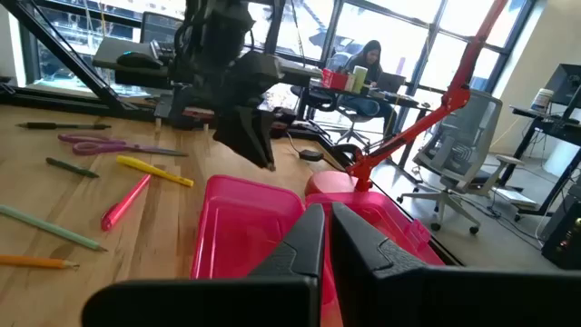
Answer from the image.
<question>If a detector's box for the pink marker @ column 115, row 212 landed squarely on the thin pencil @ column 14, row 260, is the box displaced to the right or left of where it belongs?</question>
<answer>left</answer>
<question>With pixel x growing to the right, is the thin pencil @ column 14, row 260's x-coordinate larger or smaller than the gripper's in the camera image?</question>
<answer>smaller</answer>
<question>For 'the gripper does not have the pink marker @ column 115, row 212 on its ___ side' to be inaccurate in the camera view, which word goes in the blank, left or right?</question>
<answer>left</answer>
